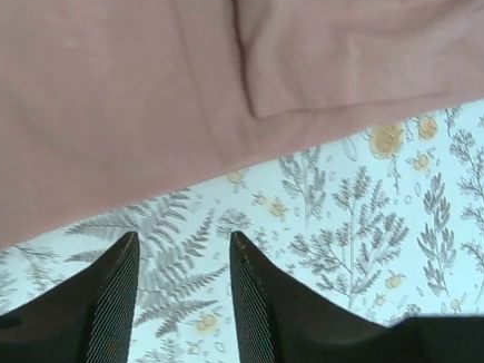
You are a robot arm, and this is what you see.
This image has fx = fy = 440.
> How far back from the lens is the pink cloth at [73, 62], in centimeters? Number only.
25.4
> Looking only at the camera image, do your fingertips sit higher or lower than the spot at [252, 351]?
higher
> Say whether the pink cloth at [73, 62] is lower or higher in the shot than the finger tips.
higher
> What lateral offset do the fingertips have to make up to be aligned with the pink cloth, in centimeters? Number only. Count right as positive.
-6.5
